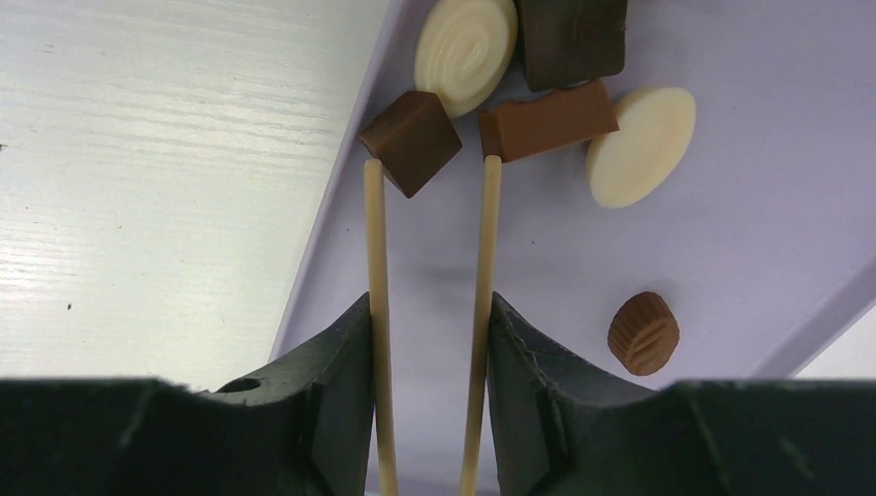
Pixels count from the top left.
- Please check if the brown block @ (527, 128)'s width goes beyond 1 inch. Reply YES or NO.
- NO.
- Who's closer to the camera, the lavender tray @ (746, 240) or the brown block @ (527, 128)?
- The brown block.
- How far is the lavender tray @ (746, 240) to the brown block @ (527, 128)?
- 4.4 inches.
